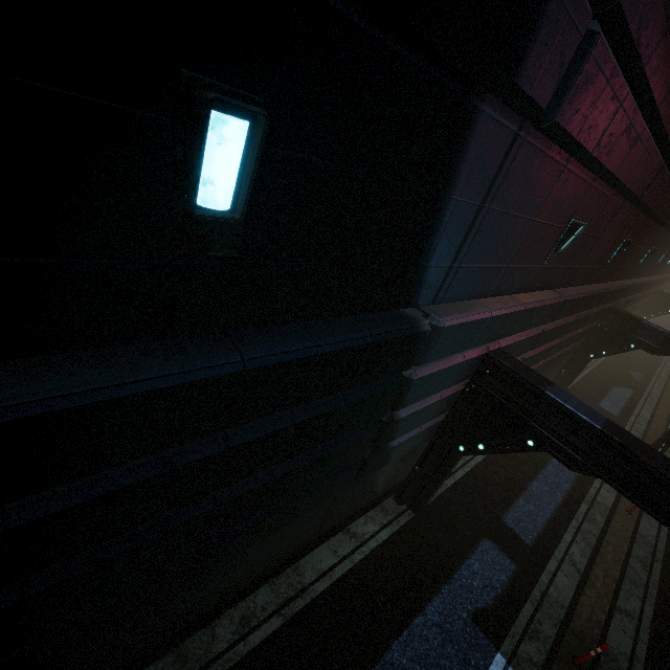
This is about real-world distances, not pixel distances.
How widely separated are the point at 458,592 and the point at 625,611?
4.61 meters

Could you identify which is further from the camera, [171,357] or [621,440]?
[621,440]

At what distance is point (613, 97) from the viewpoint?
12.8 feet

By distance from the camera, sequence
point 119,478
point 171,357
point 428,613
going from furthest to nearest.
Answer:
point 428,613 → point 119,478 → point 171,357

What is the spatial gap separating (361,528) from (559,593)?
5.10 meters

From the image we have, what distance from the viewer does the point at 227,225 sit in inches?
83.7

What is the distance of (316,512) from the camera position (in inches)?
255

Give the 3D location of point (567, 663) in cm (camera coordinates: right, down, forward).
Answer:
(481, 677, 691)

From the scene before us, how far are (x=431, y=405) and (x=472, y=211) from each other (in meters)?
3.79

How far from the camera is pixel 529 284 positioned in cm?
655

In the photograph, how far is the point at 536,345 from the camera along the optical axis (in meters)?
9.39

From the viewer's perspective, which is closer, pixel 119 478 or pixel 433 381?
pixel 119 478

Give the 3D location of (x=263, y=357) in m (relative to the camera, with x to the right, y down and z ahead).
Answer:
(-0.60, 0.19, 2.78)

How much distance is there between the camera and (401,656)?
20.4 ft

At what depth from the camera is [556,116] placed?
3361 mm

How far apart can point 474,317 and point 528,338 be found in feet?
13.0

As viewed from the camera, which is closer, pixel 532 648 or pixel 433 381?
pixel 433 381

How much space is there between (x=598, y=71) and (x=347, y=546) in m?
8.88

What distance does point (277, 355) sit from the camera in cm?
287

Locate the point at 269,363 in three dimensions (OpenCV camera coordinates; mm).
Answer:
(-548, 241, 2807)

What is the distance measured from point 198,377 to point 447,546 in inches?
337

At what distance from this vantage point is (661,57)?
4035mm

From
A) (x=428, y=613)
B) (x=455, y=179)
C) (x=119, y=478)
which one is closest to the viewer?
(x=119, y=478)
